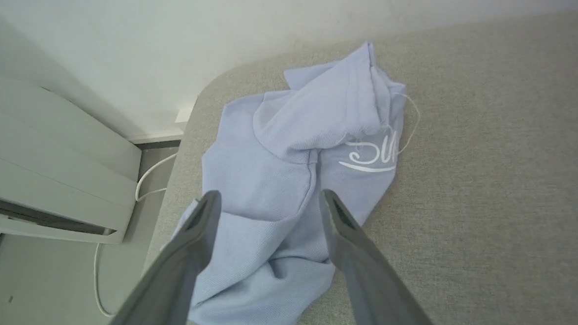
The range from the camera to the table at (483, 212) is 17.9 cm.
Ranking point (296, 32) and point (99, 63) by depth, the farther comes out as point (99, 63).
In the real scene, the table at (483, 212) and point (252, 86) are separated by 29.3 cm, point to point.
